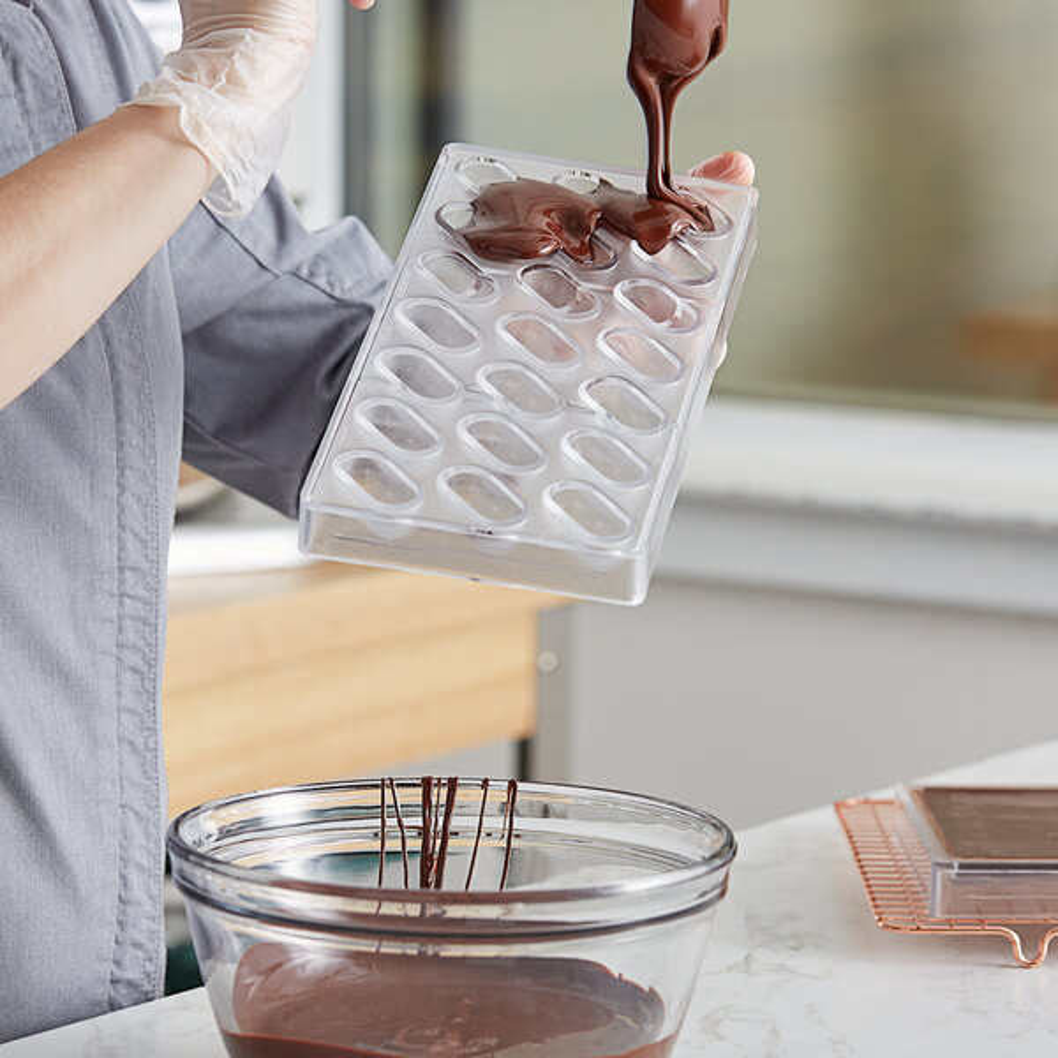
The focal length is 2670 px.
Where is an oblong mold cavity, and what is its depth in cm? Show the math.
Location: (522, 388)
Endpoints: (484, 367), (561, 409)
Span in the image = sqrt((561 - 484)^2 + (409 - 367)^2) = 88 px
True span ≈ 3.6 cm
Distance from the camera = focal length * true span / span in the image = 2670 * 3.6 / 88 = 109.2 cm
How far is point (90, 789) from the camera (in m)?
1.275
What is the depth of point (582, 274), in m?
1.124
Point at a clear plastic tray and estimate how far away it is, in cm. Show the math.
Location: (528, 395)
Endpoints: (369, 561), (722, 184)
Span in the image = sqrt((722 - 369)^2 + (561 - 184)^2) = 516 px
True span ≈ 20.6 cm
Distance from the camera = focal length * true span / span in the image = 2670 * 20.6 / 516 = 106.6 cm
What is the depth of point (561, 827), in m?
1.111
